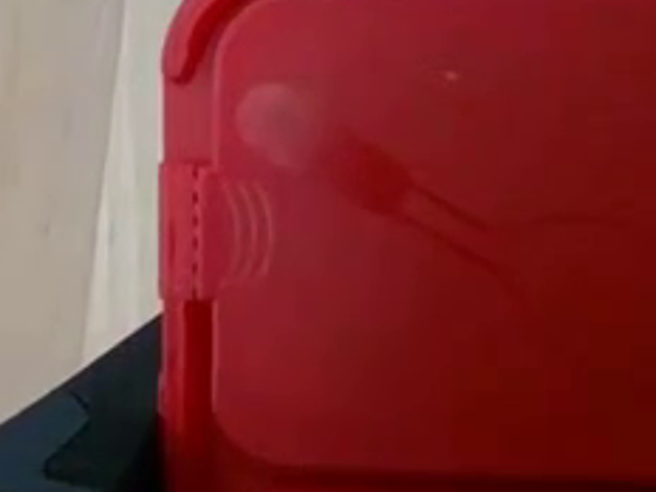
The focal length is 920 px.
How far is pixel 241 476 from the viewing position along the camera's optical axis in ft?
0.217

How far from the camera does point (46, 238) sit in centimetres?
15.7

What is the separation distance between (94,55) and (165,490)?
0.351 feet

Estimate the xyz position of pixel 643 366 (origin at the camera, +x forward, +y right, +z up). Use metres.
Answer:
(0.062, 0.021, -0.008)

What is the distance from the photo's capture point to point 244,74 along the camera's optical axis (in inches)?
2.52

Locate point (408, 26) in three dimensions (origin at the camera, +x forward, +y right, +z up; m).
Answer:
(0.063, 0.006, 0.015)

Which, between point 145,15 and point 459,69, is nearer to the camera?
point 459,69

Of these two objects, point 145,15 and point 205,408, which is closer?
point 205,408

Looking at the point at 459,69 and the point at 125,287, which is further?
the point at 125,287

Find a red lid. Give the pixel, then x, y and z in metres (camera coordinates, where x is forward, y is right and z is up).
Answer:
(487,236), at (0.062, 0.011, 0.001)

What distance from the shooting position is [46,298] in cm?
15.5

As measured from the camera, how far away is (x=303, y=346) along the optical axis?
64mm

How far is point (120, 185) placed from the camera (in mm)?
156

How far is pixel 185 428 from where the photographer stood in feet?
0.218

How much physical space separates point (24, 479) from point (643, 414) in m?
0.041

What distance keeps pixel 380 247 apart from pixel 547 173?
0.040ft

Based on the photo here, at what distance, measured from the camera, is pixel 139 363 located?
0.266 feet
